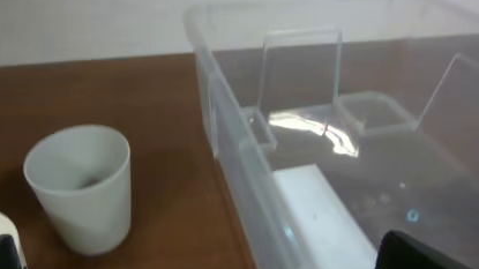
Which way should the camera turn, right or left, for the white cup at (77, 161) to leave the frame before whatever is at the centre of the current view does?
(A) left
(B) right
B
Suppose the lens faces north horizontally: is the white cup more to the east or west of the image centre?
(A) west
(B) east
A
